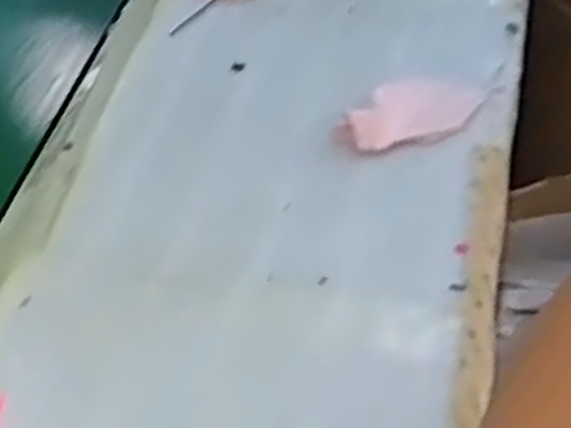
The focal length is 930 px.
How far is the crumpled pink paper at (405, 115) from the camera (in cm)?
68.4
